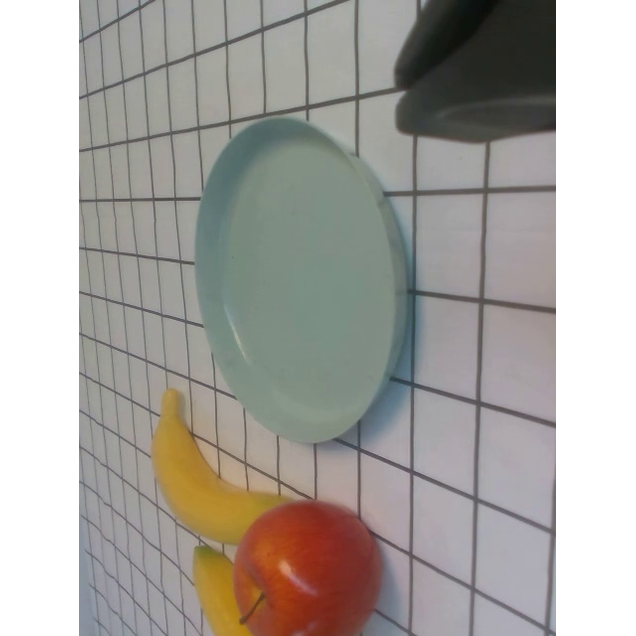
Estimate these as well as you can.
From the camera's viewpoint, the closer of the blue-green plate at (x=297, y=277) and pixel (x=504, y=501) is pixel (x=504, y=501).
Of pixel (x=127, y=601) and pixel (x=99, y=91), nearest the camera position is pixel (x=99, y=91).
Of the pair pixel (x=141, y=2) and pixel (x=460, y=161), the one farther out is pixel (x=141, y=2).
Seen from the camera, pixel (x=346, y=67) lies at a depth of 0.319 m.
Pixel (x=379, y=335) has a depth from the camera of 0.324 m.
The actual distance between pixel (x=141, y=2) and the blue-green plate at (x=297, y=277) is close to 0.281 m.
